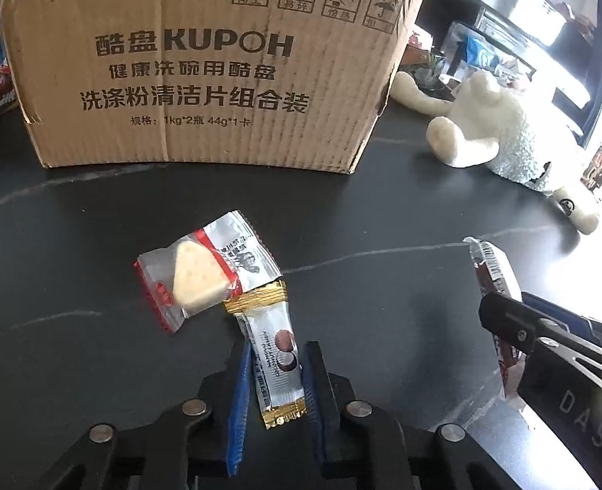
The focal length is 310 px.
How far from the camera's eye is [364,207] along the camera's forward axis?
0.20 m

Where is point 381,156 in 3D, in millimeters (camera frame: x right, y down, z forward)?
(69, -76, 252)

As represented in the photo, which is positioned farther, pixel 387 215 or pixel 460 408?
pixel 387 215

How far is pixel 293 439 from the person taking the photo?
0.349 feet

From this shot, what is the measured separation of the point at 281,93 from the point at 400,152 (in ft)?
0.48

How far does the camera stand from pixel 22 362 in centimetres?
9.1

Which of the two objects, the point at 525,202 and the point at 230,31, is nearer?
the point at 230,31

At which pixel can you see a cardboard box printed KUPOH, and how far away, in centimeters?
(204, 66), 13.8 centimeters

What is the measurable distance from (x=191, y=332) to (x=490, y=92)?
1.178 ft

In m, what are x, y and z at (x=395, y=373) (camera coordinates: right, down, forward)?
(0.046, 0.060, 0.134)

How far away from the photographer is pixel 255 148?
0.622 ft

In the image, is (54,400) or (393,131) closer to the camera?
(54,400)

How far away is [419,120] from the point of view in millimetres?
336

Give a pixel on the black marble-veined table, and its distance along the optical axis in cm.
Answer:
[28,333], 10.1 cm

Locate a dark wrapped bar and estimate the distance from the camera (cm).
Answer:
[491, 268], 13.7 cm

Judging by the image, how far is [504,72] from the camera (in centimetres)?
39.0

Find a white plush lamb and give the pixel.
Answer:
(496, 132)

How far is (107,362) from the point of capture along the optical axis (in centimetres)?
10.7

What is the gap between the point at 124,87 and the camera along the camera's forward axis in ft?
0.45

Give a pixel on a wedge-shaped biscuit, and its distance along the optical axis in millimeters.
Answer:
(204, 275), 133 millimeters

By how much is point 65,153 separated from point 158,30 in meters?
0.11

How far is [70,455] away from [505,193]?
1.267 ft
